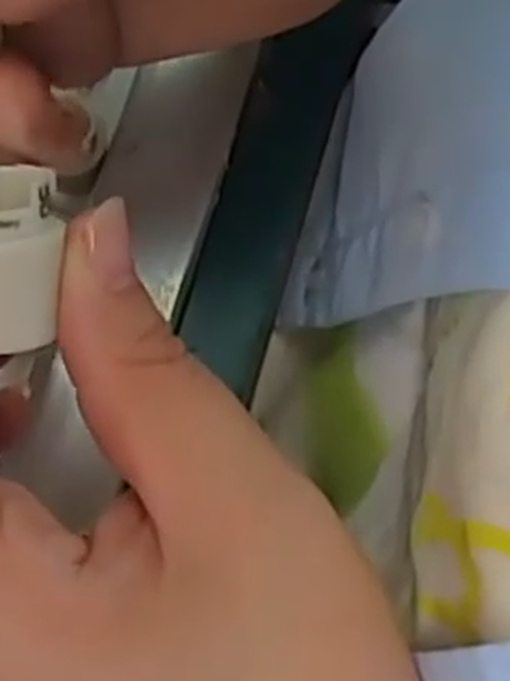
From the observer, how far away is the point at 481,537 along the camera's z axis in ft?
0.555

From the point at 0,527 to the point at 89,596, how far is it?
1.5 cm

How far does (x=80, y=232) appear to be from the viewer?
162 mm

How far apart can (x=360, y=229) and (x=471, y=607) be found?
0.103 meters

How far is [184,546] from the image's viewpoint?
0.154 metres

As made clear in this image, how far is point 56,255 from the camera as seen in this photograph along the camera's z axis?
15.9cm

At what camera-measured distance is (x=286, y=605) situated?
0.157 meters

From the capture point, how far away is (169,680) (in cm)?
14.3

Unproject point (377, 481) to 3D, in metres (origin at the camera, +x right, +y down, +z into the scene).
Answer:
(0.028, 0.032, 0.246)

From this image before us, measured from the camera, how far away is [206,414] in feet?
0.539

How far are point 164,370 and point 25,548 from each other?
3.8 cm

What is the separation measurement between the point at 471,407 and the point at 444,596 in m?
0.032

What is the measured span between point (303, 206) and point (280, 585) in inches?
6.46

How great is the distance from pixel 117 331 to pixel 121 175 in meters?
0.116

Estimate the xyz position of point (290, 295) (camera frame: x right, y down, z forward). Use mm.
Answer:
(9, -13, 296)

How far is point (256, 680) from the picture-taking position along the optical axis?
0.151 meters

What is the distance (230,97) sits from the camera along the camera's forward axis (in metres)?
0.264

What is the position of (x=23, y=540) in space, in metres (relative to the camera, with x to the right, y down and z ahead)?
(-0.032, 0.027, 0.140)
